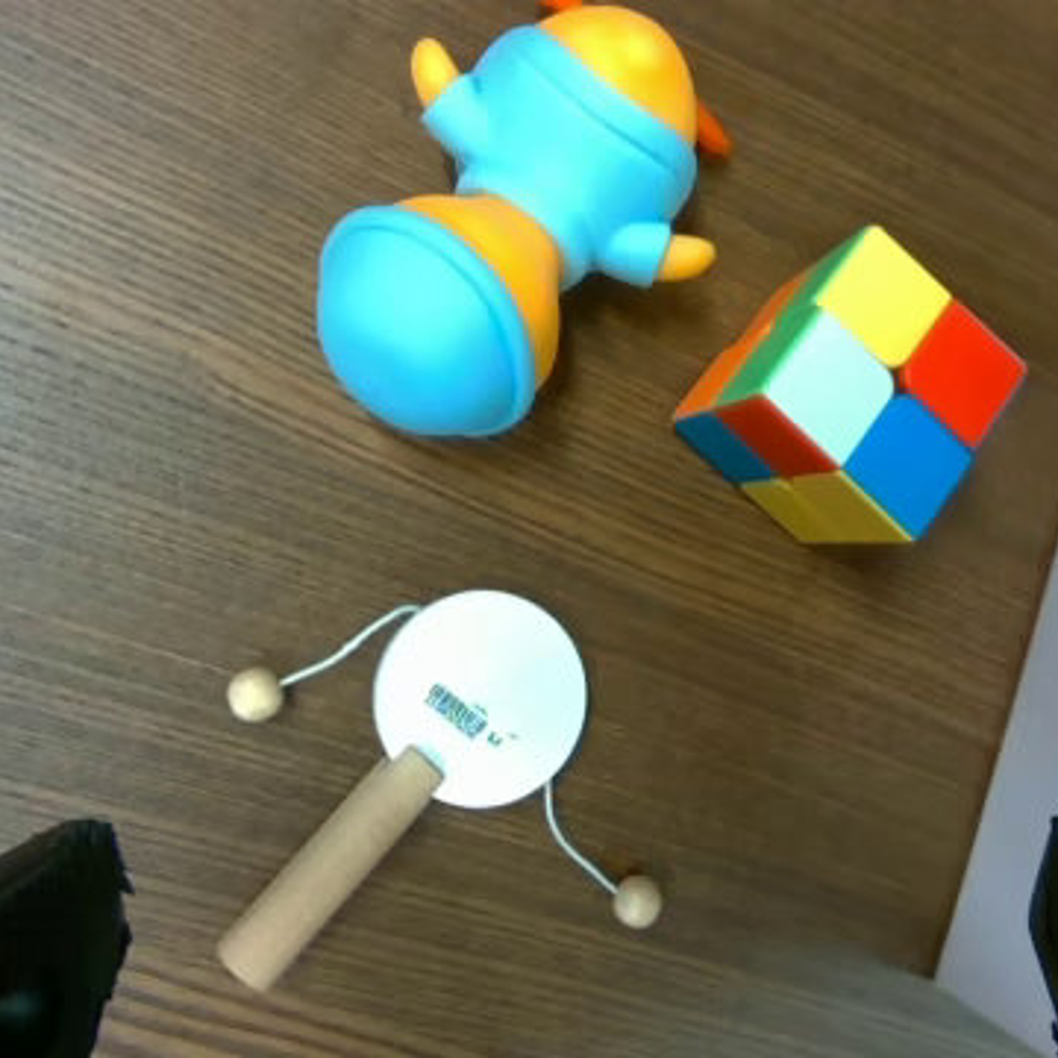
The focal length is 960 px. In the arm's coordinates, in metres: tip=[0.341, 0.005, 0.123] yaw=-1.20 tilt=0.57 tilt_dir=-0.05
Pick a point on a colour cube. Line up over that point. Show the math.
Colour cube: at (839, 412)
Spot straight below the gripper: (436, 711)
Offset right in the picture: about 0.079 m
Offset up in the picture: about 0.066 m
Picture right, in the arm's axes = (cos(yaw), sin(yaw)) = (cos(-1.20), sin(-1.20)) = (0.362, -0.932)
Picture up, in the arm's axes = (-sin(yaw), cos(yaw)) = (0.932, 0.362)
Move = offset right * picture right + offset up * picture up = 0.079 * (0.362, -0.932) + 0.066 * (0.932, 0.362) = (0.090, -0.050) m
New position = tip + move = (0.341, 0.005) + (0.090, -0.050) = (0.431, -0.045) m
Length of the move = sqrt(0.090^2 + (-0.050)^2) = 0.103 m
Lined up before the move (within 0.02 m)? 0.103 >= 0.02, so no
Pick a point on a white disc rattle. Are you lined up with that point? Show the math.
White disc rattle: at (480, 686)
Spot straight below the gripper: (436, 711)
Offset right in the picture: about 0.011 m
Offset up in the picture: about 0.005 m
Picture right, in the arm's axes = (cos(yaw), sin(yaw)) = (cos(-1.20), sin(-1.20)) = (0.362, -0.932)
Picture up, in the arm's axes = (-sin(yaw), cos(yaw)) = (0.932, 0.362)
Move = offset right * picture right + offset up * picture up = 0.011 * (0.362, -0.932) + 0.005 * (0.932, 0.362) = (0.009, -0.008) m
New position = tip + move = (0.341, 0.005) + (0.009, -0.008) = (0.350, -0.003) m
Length of the move = sqrt(0.009^2 + (-0.008)^2) = 0.012 m
Lined up (within 0.02 m)? 0.012 < 0.02, so yes
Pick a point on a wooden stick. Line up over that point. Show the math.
Wooden stick: at (265, 941)
Spot straight below the gripper: (436, 711)
Offset right in the picture: about -0.035 m
Offset up in the picture: about -0.045 m
Picture right, in the arm's axes = (cos(yaw), sin(yaw)) = (cos(-1.20), sin(-1.20)) = (0.362, -0.932)
Picture up, in the arm's axes = (-sin(yaw), cos(yaw)) = (0.932, 0.362)
Move = offset right * picture right + offset up * picture up = -0.035 * (0.362, -0.932) + (-0.045) * (0.932, 0.362) = (-0.055, 0.016) m
New position = tip + move = (0.341, 0.005) + (-0.055, 0.016) = (0.286, 0.021) m
Length of the move = sqrt((-0.055)^2 + 0.016^2) = 0.057 m
Lined up before the move (within 0.02 m)? 0.057 >= 0.02, so no
